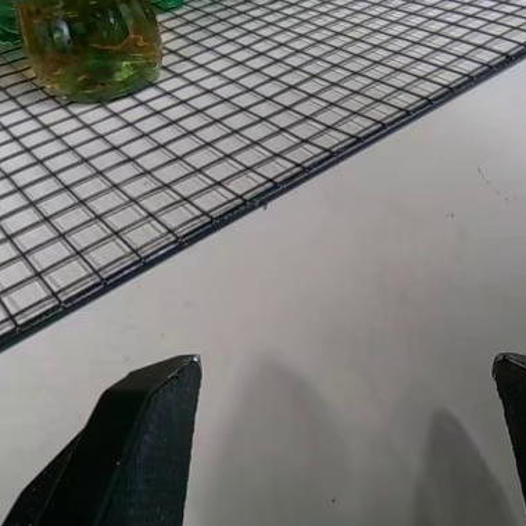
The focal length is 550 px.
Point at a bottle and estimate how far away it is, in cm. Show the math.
Location: (92, 49)
Edges: (25, 50), (160, 50)
Span in the image = 160 - 25 = 135 px
Physical span ≈ 5.3 cm
Distance = focal length × physical span / span in the image = 550 × 5.3 / 135 = 21.6 cm
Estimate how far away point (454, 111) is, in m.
0.200
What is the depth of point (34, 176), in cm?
19.0
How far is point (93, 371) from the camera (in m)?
0.129
